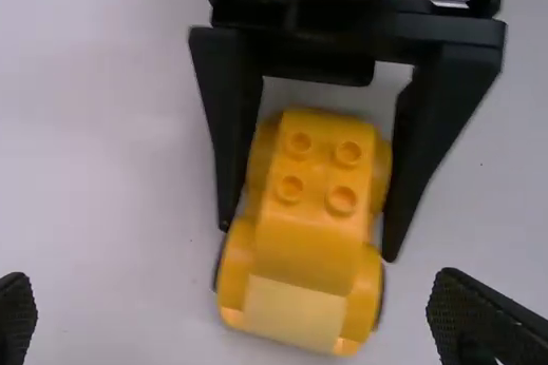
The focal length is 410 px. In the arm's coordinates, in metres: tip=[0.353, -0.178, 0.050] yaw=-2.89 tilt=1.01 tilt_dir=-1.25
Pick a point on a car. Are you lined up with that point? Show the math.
Car: pixel (312, 231)
Spot straight below the gripper: (253, 331)
Offset right in the image ≈ 0.023 m
Offset up in the image ≈ 0.027 m
Image right, in the arm's axes = (cos(yaw), sin(yaw)) = (cos(-2.89), sin(-2.89)) = (-0.969, -0.249)
Image up, in the arm's axes = (-sin(yaw), cos(yaw)) = (0.249, -0.969)
Move = offset right × image right + offset up × image up = 0.023 × (-0.969, -0.249) + 0.027 × (0.249, -0.969) = (-0.016, -0.032) m
Goal = tip + move = (0.353, -0.178) + (-0.016, -0.032) = (0.337, -0.210) m
Length of the move = √((-0.016)² + (-0.032)²) = 0.036 m
Lined up (within 0.02 m)? 0.036 ≥ 0.02, so no
